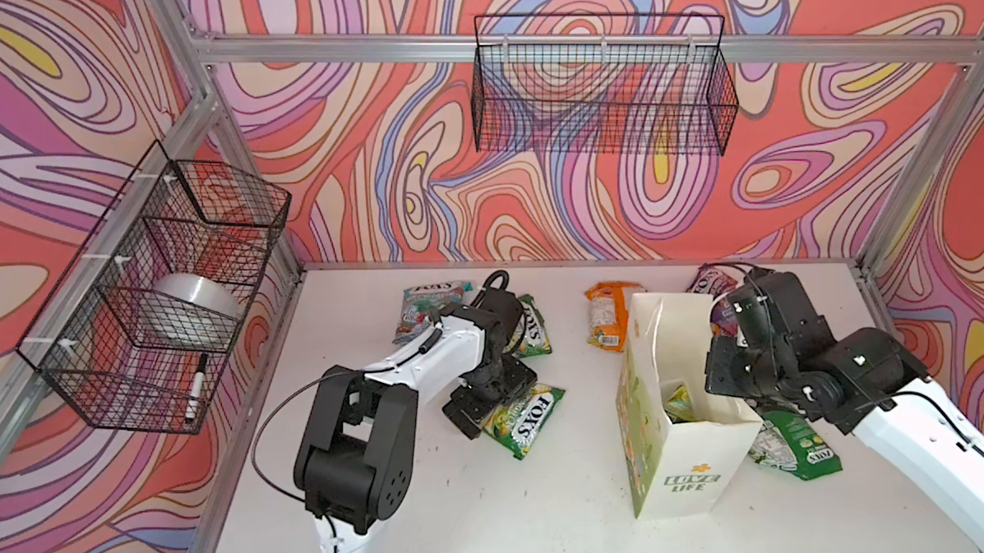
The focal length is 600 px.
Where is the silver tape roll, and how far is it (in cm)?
(191, 297), 75.4 cm
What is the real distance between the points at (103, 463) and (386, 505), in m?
0.45
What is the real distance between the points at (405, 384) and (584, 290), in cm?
65.0
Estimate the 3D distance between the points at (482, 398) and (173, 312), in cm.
39.8
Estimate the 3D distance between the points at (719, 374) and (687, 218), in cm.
60.6
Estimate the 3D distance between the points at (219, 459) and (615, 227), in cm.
83.0
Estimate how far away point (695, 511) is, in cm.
91.0
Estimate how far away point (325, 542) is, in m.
0.58
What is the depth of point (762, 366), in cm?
60.5
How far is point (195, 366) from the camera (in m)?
0.77
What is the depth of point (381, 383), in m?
0.57
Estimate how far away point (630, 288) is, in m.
1.15
